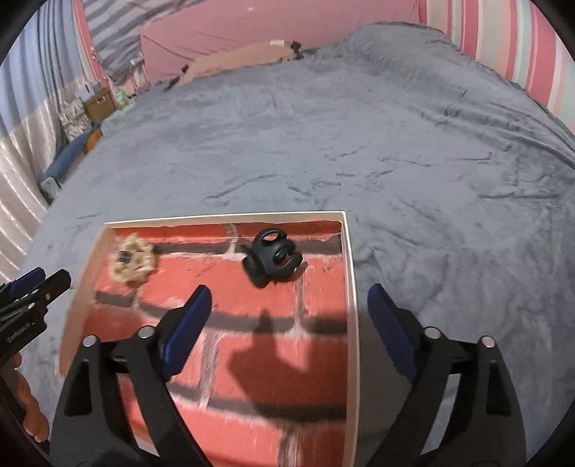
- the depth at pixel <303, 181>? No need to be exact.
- The depth is 29 cm.
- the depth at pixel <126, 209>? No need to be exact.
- The depth is 31 cm.
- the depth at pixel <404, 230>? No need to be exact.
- The depth is 23 cm.
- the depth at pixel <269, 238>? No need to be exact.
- The depth is 22 cm.
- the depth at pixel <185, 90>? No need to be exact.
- The depth is 77 cm.
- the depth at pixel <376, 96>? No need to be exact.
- The depth is 48 cm.
